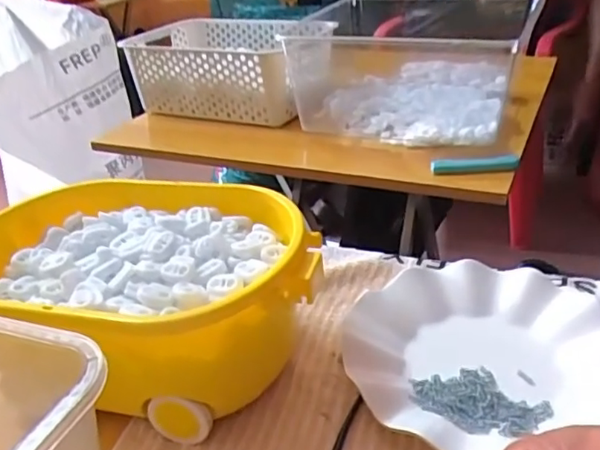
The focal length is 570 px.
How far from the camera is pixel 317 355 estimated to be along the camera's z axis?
41.2cm

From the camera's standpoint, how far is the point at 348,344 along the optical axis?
388 mm

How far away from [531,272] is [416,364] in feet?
0.416

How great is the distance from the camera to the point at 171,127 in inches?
34.59

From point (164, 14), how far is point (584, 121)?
6.140ft

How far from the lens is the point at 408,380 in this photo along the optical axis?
378 millimetres

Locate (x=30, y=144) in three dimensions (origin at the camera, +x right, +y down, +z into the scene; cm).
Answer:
(-58.1, -17.3, 124.1)

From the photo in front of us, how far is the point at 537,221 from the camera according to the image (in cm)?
148.6

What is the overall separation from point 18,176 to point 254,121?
0.859 m

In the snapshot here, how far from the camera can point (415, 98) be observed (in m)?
0.878

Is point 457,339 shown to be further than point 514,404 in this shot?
Yes

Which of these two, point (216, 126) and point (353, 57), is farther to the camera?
point (353, 57)

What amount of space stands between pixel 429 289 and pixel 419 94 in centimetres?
52.7

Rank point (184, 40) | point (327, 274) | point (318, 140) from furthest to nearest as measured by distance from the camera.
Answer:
point (184, 40) → point (318, 140) → point (327, 274)

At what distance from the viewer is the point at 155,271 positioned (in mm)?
354

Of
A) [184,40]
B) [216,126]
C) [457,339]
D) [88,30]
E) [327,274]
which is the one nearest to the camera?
[457,339]

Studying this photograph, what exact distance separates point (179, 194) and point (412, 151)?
39.4cm

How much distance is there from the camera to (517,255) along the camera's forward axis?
1482mm

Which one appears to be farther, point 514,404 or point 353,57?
point 353,57

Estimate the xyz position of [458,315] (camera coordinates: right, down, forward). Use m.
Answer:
(0.120, 0.069, 0.433)

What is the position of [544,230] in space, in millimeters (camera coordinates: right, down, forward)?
(637, 16, 1493)

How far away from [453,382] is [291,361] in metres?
0.111

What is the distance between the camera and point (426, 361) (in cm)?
39.4
